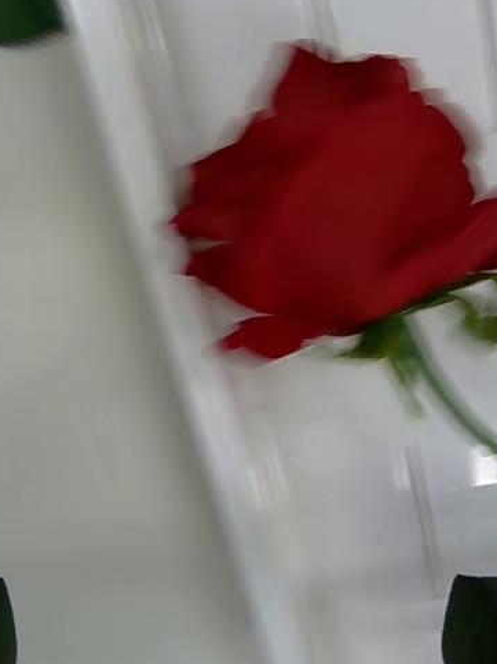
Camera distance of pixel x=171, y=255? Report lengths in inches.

6.3 inches.

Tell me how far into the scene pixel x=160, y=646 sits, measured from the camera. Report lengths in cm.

25.2 centimetres.

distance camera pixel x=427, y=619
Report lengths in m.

0.246 metres.

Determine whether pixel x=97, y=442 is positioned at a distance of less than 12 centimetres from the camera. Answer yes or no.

No.

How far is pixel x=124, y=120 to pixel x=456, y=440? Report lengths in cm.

17.2 centimetres.

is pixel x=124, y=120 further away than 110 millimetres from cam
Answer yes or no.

Yes.

